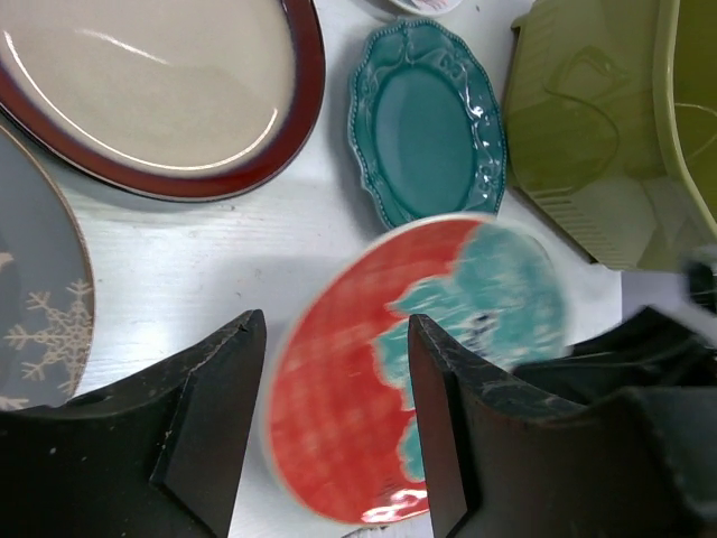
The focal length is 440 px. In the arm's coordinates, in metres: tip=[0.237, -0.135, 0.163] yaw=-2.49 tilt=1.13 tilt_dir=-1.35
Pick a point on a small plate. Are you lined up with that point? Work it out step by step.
Small plate: at (342, 447)
Where the gripper would land if it went straight down: (181, 315)
Offset right in the picture: about 0.082 m
Offset up in the picture: about -0.080 m
Picture right, in the arm's axes = (cos(yaw), sin(yaw)) = (cos(-2.49), sin(-2.49)) = (-0.795, -0.606)
Picture up, in the arm's axes = (-sin(yaw), cos(yaw)) = (0.606, -0.795)
Move = offset right * picture right + offset up * picture up = 0.082 * (-0.795, -0.606) + (-0.080) * (0.606, -0.795) = (-0.114, 0.014) m
Target = tip + move = (0.237, -0.135) + (-0.114, 0.014) = (0.123, -0.121) m
Length of the move = sqrt((-0.114)^2 + 0.014^2) = 0.115 m
Lined up (within 0.02 m)? 0.115 >= 0.02, so no
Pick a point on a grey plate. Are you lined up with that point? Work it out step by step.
Grey plate: at (46, 274)
Where the gripper would land if it went straight down: (181, 315)
Offset right in the picture: about -0.068 m
Offset up in the picture: about 0.021 m
Picture right, in the arm's axes = (cos(yaw), sin(yaw)) = (cos(-2.49), sin(-2.49)) = (-0.795, -0.606)
Picture up, in the arm's axes = (-sin(yaw), cos(yaw)) = (0.606, -0.795)
Move = offset right * picture right + offset up * picture up = -0.068 * (-0.795, -0.606) + 0.021 * (0.606, -0.795) = (0.067, 0.025) m
Target = tip + move = (0.237, -0.135) + (0.067, 0.025) = (0.304, -0.110) m
Length of the move = sqrt(0.067^2 + 0.025^2) = 0.072 m
Lined up (within 0.02 m)? 0.072 >= 0.02, so no
